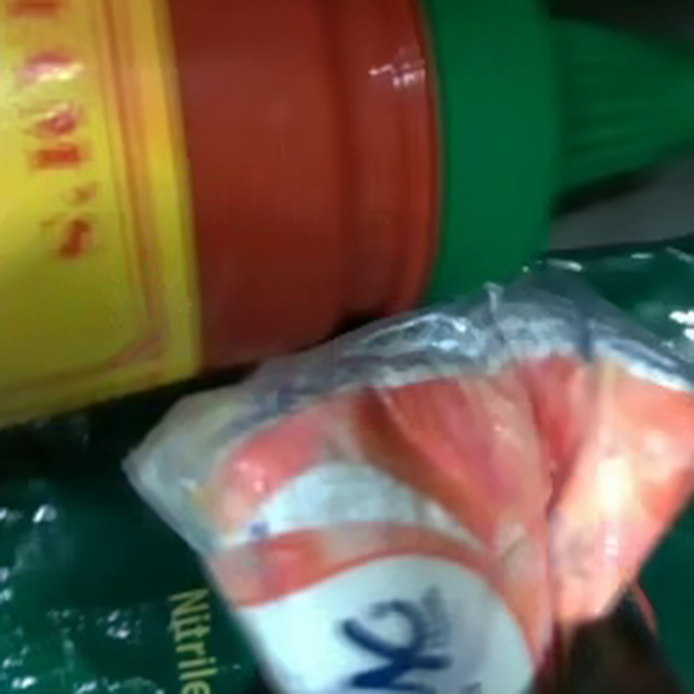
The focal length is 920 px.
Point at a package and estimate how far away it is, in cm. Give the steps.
Pixel: (423, 491)
Endpoints: (266, 366), (591, 622)
Apparent size = sqrt((591 - 266)^2 + (622 - 366)^2) = 414 px
Real size ≈ 3.6 cm
Distance from the camera = focal length * real size / apparent size = 920 * 3.6 / 414 = 8.0 cm
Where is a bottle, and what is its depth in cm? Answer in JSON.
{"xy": [26, 131], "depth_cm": 6.4}
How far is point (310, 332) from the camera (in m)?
0.082
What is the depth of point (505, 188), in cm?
8.2
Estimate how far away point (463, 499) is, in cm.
7.4
